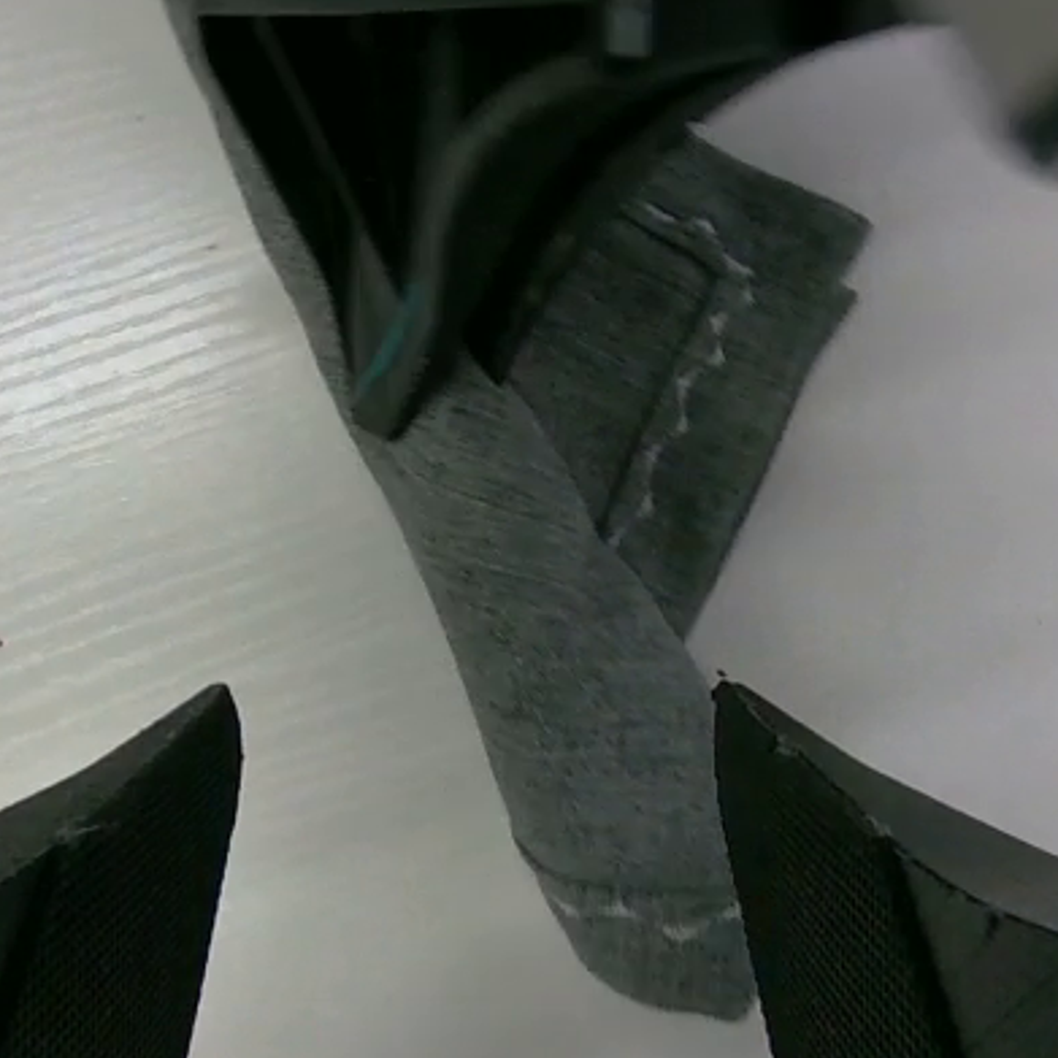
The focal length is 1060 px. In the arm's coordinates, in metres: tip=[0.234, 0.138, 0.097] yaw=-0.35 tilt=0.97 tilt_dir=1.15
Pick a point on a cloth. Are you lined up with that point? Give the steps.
Cloth: at (572, 501)
Spot straight below the gripper: (433, 706)
Gap right in the image ≈ 0.025 m
Gap up in the image ≈ 0.041 m
Image right, in the arm's axes = (cos(yaw), sin(yaw)) = (cos(-0.35), sin(-0.35)) = (0.939, -0.343)
Image up, in the arm's axes = (-sin(yaw), cos(yaw)) = (0.343, 0.939)
Move = gap right * image right + gap up * image up = 0.025 * (0.939, -0.343) + 0.041 * (0.343, 0.939) = (0.038, 0.030) m
Goal = tip + move = (0.234, 0.138) + (0.038, 0.030) = (0.272, 0.168) m
Length of the move = sqrt(0.038^2 + 0.030^2) = 0.048 m
Lined up (within 0.02 m)? 0.048 >= 0.02, so no
